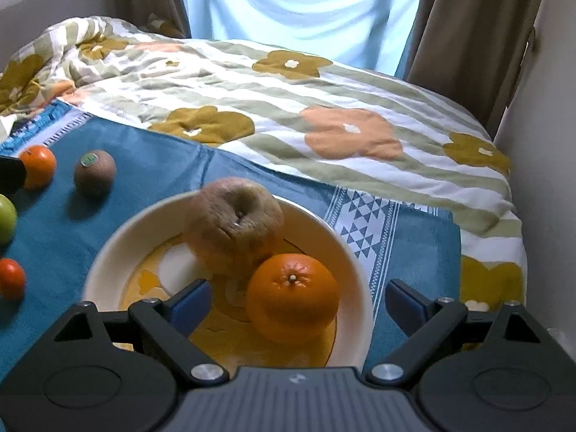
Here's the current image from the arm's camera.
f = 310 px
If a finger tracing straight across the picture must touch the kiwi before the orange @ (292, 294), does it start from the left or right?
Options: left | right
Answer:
left
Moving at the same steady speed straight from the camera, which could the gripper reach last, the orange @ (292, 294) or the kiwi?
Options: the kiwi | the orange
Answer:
the kiwi
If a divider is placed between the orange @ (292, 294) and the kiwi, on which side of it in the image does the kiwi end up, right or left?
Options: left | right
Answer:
left
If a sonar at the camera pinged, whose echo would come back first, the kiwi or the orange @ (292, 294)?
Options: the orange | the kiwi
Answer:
the orange
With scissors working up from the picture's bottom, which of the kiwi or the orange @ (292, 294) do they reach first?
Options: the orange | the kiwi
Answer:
the orange
